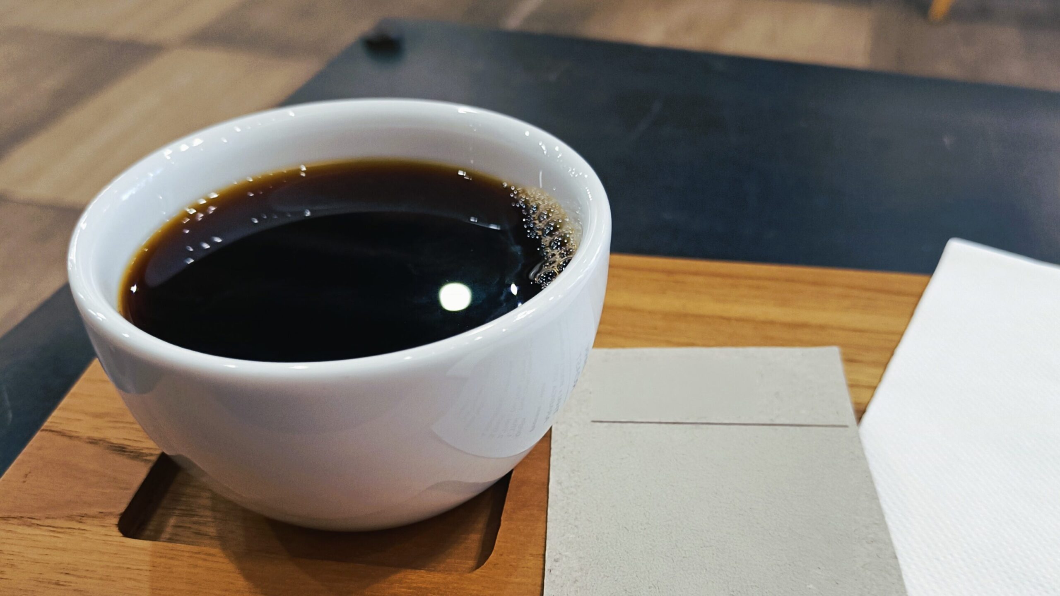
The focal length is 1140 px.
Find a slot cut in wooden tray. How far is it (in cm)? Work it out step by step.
Pixel: (258, 534)
Opposite edges: (124, 511), (493, 543)
Apparent size = √((493 − 124)² + (543 − 511)²) = 370 px
Physical size ≈ 7.3 cm
Distance from the camera = focal length × physical size ÷ apparent size = 1140 × 7.3 ÷ 370 = 22.5 cm
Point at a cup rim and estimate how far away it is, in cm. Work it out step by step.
Pixel: (406, 356)
Opposite edges: (71, 280), (610, 233)
Apparent size = √((610 − 71)² + (280 − 233)²) = 541 px
Physical size ≈ 9.1 cm
Distance from the camera = focal length × physical size ÷ apparent size = 1140 × 9.1 ÷ 541 = 19.2 cm
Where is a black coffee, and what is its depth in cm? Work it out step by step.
Pixel: (345, 262)
Opposite edges: (122, 287), (574, 233)
Apparent size = √((574 − 122)² + (287 − 233)²) = 455 px
Physical size ≈ 9.4 cm
Distance from the camera = focal length × physical size ÷ apparent size = 1140 × 9.4 ÷ 455 = 23.6 cm
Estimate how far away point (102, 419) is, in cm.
25.1
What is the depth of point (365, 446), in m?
0.186
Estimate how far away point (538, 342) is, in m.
0.191
